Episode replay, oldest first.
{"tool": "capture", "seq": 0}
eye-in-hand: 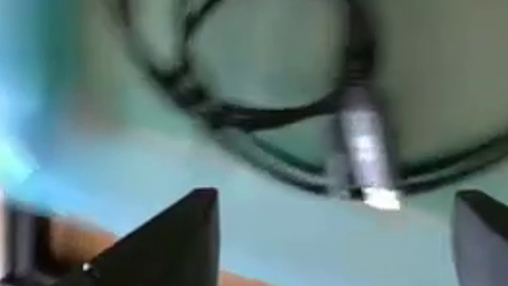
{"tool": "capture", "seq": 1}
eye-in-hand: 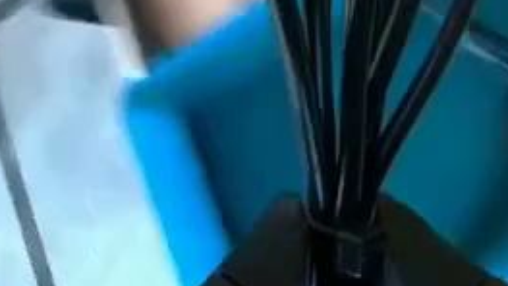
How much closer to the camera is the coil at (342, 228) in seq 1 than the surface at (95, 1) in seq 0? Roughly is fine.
7 in
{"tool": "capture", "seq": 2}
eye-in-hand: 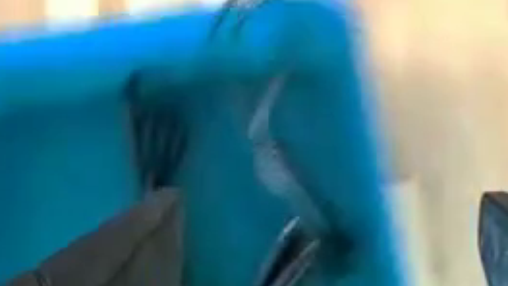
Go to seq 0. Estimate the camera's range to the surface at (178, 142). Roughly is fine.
12 in
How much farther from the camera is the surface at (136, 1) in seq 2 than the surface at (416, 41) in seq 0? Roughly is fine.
4 in
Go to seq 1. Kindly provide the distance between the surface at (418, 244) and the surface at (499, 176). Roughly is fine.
11 in
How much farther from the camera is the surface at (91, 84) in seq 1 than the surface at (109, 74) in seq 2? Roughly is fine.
59 in
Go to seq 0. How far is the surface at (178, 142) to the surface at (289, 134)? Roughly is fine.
2 in
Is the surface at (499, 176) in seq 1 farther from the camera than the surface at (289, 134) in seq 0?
yep
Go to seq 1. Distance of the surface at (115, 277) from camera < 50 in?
nope
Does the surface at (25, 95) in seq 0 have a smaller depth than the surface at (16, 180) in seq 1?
yep
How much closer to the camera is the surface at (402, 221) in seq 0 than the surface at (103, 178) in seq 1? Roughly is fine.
61 in
